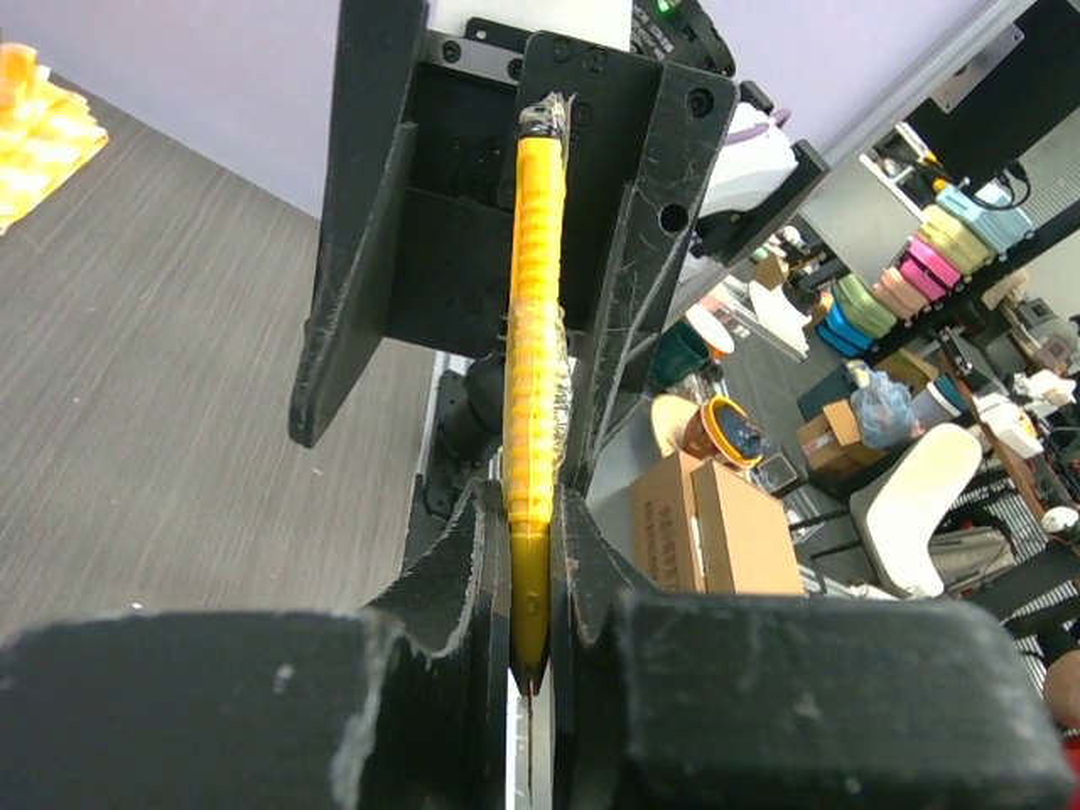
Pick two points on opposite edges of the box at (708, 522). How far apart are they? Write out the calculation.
Physical span ≈ 18.3 cm
Opposite edges: (636, 521), (787, 525)
Apparent span = √((787 - 636)² + (525 - 521)²) = 151 px
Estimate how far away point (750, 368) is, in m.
3.705
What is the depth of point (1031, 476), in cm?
271.9
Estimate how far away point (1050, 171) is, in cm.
440.7
